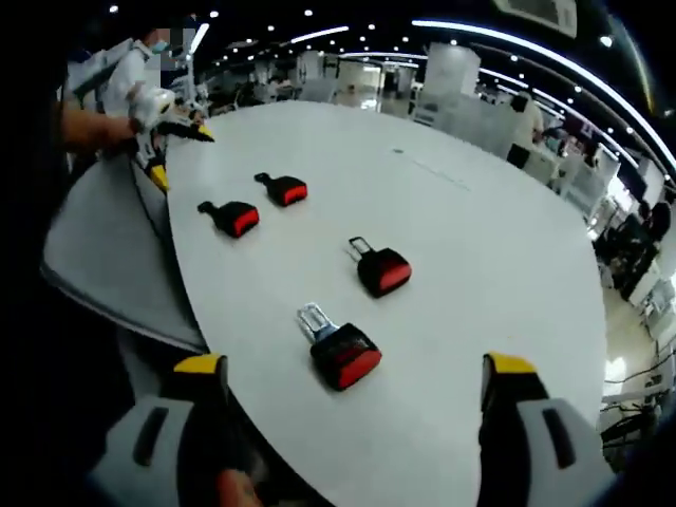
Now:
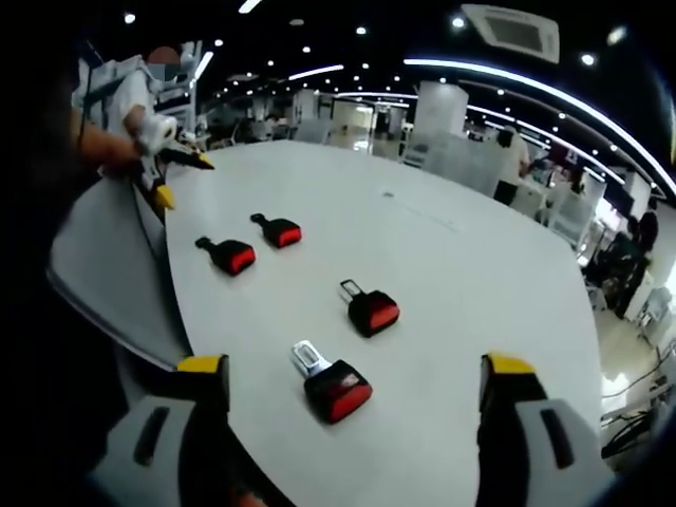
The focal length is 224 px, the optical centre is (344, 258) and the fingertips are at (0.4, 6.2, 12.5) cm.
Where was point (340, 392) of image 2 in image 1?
[348, 358]
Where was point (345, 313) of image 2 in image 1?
[354, 272]
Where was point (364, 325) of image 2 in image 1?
[374, 286]
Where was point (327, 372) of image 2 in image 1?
[335, 336]
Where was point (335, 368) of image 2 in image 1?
[343, 332]
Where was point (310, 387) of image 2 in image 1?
[316, 352]
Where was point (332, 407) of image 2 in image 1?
[339, 373]
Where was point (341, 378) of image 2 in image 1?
[350, 344]
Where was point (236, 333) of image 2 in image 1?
[240, 297]
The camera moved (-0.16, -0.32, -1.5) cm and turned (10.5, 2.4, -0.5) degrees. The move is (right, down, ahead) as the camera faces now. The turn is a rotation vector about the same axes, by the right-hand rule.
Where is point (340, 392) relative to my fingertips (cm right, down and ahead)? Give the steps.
Same point in image 1: (348, 358)
Lens distortion: too large to triangulate
Depth ≈ 16.8 cm
Right of the camera ≈ -0.4 cm
Down from the camera ≈ 11.5 cm
Offset = (right, down, depth) - fingertips = (-0.4, 11.5, 16.8) - (0.4, 6.2, 12.5) = (-0.8, 5.3, 4.3) cm
If I closed now, would that point be between the fingertips? no
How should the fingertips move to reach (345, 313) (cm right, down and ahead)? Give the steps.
Same point in image 1: (354, 272)
Lens distortion: small
With the camera's turn undone = (354, 272) rotated by (-10.5, -2.4, 0.5) degrees = (344, 314)
Disparity in x = 344 - 345 = -1 px, too small to triangulate
Depth ≈ 28.0 cm
Right of the camera = (x - centre x) × depth / focal length = (345 - 344) × 28.0 / 224 = 0.1 cm
Down from the camera = (y - centre y) × depth / focal length = (313 - 258) × 28.0 / 224 = 6.9 cm
Offset = (right, down, depth) - fingertips = (0.1, 6.9, 28.0) - (0.4, 6.2, 12.5) = (-0.3, 0.7, 15.5) cm
If I closed now, would that point be between the fingertips? no
